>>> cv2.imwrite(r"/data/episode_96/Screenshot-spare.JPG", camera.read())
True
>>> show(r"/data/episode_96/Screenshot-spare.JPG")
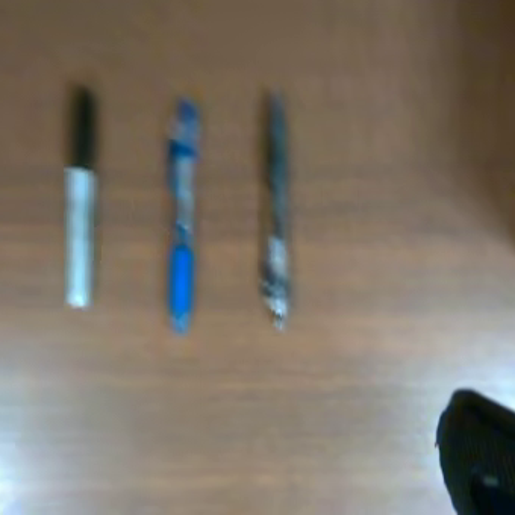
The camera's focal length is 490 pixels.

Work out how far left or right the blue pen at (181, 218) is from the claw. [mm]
Best guess: 18 millimeters to the left.
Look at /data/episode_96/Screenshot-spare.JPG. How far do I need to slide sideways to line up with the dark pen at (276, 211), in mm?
Approximately 41 millimeters to the right.
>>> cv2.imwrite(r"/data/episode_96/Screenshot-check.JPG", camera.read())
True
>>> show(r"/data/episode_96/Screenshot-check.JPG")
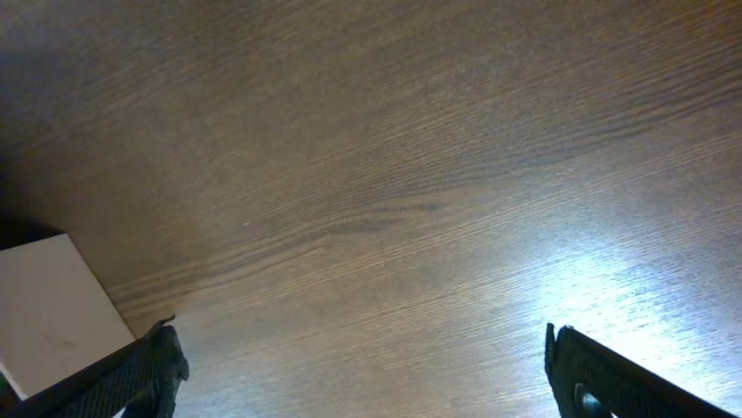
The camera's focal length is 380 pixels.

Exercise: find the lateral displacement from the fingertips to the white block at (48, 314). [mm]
Just about 261 millimeters to the left.
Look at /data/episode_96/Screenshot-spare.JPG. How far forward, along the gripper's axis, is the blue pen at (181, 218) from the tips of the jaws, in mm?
211 millimeters.
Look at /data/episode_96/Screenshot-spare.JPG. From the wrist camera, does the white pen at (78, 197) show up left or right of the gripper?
Going by the photo, left.
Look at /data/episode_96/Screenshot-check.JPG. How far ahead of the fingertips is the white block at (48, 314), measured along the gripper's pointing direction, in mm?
About 166 millimeters along the axis.
